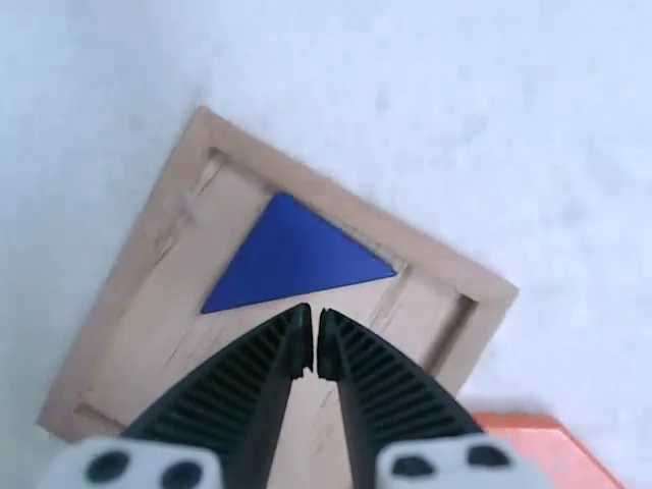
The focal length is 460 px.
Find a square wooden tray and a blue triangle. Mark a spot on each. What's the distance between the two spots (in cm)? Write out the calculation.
Square wooden tray: pixel (154, 317), depth ≈ 15.8 cm
Blue triangle: pixel (290, 260), depth ≈ 15.6 cm
Gap in the image plane ≈ 5.1 cm
Depth gap = 15.8 - 15.6 = 0.2 cm
Distance = sqrt(gap in the image plane^2 + depth gap^2) = sqrt(5.1^2 + 0.2^2) = 5.1 cm
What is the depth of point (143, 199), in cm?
15.6
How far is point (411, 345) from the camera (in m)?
0.158
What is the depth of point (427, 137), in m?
0.151
